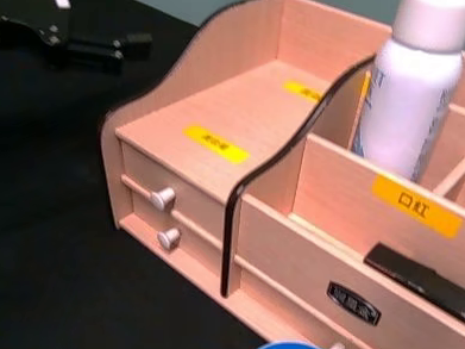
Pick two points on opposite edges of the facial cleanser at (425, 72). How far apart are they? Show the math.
Actual span ≈ 4.1 cm
Edges: (379, 54), (456, 85)
Apparent span = √((456 - 379)² + (85 - 54)²) = 83 px
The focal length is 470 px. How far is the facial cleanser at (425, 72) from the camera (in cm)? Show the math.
Depth = focal length · actual span / apparent span = 470 · 4.1 / 83 = 23.2 cm
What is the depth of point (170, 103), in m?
0.333
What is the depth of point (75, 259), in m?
0.333
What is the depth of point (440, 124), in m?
0.253
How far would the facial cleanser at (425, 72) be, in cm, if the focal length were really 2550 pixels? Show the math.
Depth = focal length · actual span / apparent span = 2550 · 4.1 / 83 = 126.0 cm
